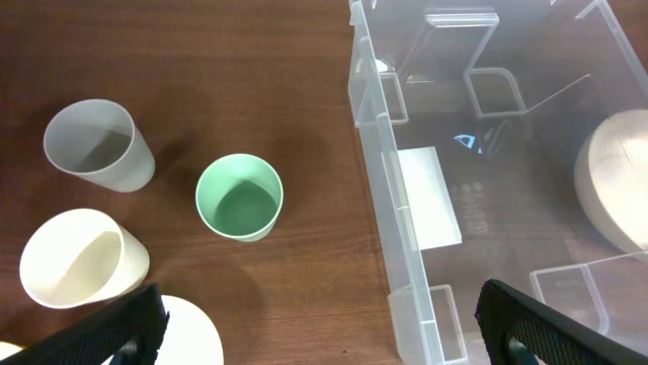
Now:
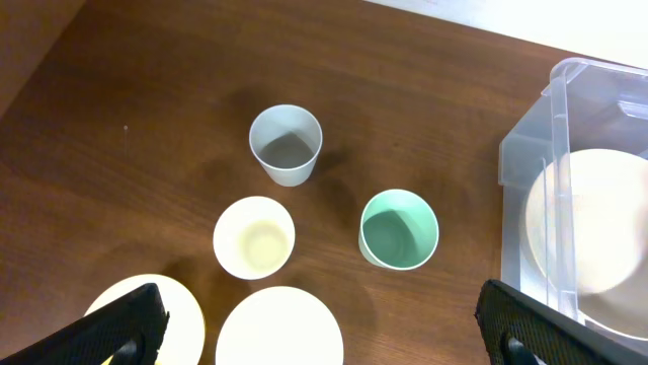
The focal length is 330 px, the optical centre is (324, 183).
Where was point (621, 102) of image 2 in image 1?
[428, 16]
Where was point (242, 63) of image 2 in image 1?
[45, 72]
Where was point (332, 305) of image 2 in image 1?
[211, 300]
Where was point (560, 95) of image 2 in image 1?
[361, 19]
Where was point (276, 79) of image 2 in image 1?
[93, 81]
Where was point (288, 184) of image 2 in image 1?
[130, 188]
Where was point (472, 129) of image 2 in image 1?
[316, 78]
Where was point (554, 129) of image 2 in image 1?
[363, 52]
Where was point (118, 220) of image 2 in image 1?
out of view
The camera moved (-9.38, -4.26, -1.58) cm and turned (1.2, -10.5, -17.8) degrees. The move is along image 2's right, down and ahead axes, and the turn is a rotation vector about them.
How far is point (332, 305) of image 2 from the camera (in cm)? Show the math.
Match in image 1: (211, 300)
Lens distortion: small
With the camera's turn undone = (211, 300) rotated by (-1.2, 10.5, 17.8) degrees = (244, 272)
Shift in x = 244 - 332 = -88 px
Pixels from centre = 244 - 324 = -80 px
Depth = (focal length · move right - pixels from centre · move ahead) / shift = (330 · (-9.38) - (-80) · (-1.58)) / (-88) = (-3095.4 - 126.4) / (-88) = -3221.8 / (-88) = 36.6 cm
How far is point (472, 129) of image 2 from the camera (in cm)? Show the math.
Match in image 1: (316, 78)
Lens distortion: small
With the camera's turn undone = (316, 78) rotated by (-1.2, 10.5, 17.8) degrees = (408, 95)
Shift in x = 408 - 472 = -64 px
Pixels from centre = 408 - 324 = 84 px
Depth = (focal length · move right - pixels from centre · move ahead) / shift = (330 · (-9.38) - 84 · (-1.58)) / (-64) = (-3095.4 - (-132.72)) / (-64) = -2962.68 / (-64) = 46.3 cm
